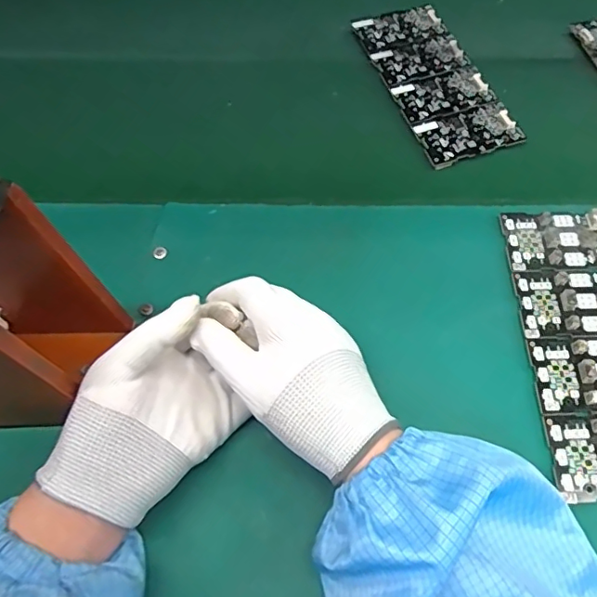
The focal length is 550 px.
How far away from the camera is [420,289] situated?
43.6 cm

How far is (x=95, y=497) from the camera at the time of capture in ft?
1.098

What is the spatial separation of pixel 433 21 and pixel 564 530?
526 millimetres

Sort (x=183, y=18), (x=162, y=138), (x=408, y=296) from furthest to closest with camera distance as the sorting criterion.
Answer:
(x=162, y=138) > (x=183, y=18) > (x=408, y=296)

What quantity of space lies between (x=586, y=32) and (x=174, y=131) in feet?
1.687

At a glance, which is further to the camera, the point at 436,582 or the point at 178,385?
the point at 178,385

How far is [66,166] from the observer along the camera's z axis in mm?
739

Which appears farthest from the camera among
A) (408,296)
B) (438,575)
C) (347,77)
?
(347,77)

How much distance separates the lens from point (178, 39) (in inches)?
25.25

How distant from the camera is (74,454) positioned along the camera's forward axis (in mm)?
335

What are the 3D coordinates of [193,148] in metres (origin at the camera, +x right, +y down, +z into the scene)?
(-0.140, -0.204, 0.746)

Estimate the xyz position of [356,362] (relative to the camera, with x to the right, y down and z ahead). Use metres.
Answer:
(0.037, 0.040, 0.347)

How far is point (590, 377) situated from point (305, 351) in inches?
8.48

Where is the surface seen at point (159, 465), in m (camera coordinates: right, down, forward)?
(-0.081, 0.099, 0.349)

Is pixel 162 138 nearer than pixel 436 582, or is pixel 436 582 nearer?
pixel 436 582

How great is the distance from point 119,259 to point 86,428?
0.670 ft

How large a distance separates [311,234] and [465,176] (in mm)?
157

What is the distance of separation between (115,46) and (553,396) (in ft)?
1.905

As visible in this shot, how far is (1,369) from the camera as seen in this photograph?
1.052ft

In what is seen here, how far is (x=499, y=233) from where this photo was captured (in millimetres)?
442

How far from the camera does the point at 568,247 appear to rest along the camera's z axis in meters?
0.429

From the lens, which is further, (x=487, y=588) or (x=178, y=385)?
(x=178, y=385)

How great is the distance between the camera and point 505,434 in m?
0.376
